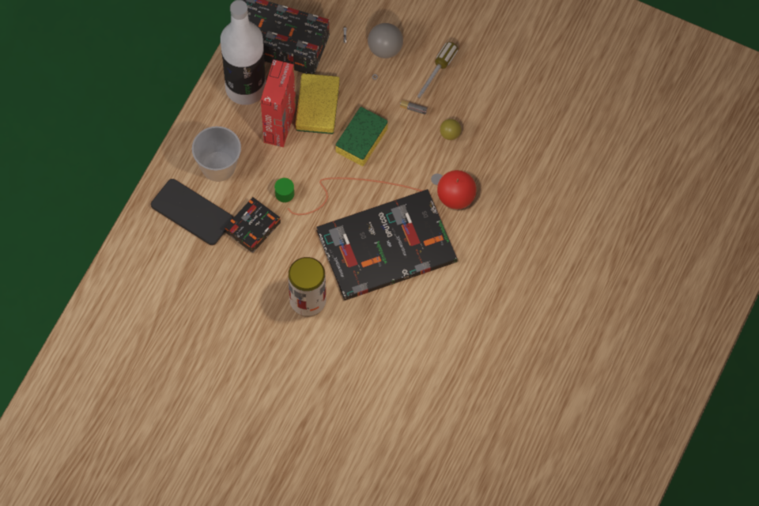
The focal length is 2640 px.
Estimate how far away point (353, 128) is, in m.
4.860
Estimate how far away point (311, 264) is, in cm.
465.2
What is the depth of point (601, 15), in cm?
499.7
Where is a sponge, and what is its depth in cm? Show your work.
Position in the image: (361, 136)
Edge pixels: (347, 158), (376, 114)
Span in the image = √((376 − 347)² + (158 − 114)²) = 53 px
Physical span ≈ 10.0 cm
Depth = focal length × physical span / span in the image = 2640 × 10.0 / 53 = 498.1 cm
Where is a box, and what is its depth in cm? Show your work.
Position in the image: (252, 224)
Edge pixels: (237, 241), (267, 208)
Span in the image = √((267 − 237)² + (241 − 208)²) = 45 px
Physical span ≈ 8.4 cm
Depth = focal length × physical span / span in the image = 2640 × 8.4 / 45 = 492.8 cm
